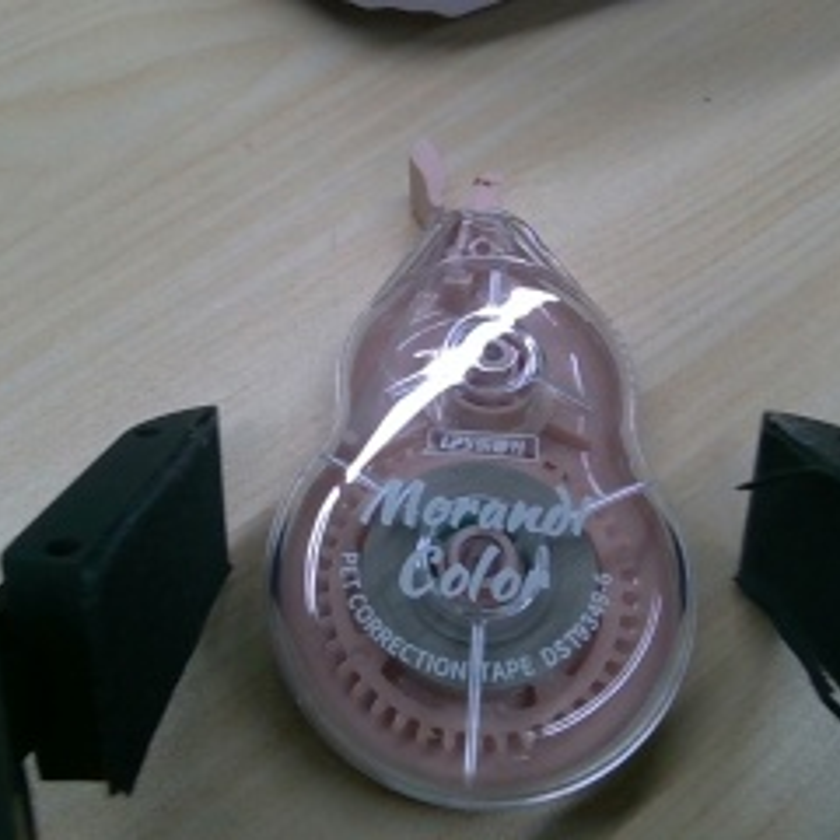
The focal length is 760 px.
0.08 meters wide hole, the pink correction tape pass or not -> Yes
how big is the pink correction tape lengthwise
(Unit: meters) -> Approx. 0.066 meters
